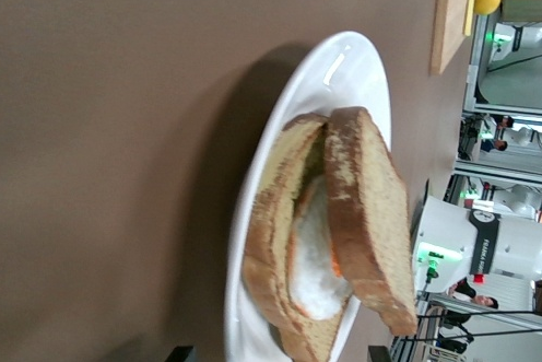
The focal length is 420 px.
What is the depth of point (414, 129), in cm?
64.6
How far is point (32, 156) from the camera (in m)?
0.111
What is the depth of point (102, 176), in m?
0.133
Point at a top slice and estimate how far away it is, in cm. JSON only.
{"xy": [368, 212], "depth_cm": 20.6}
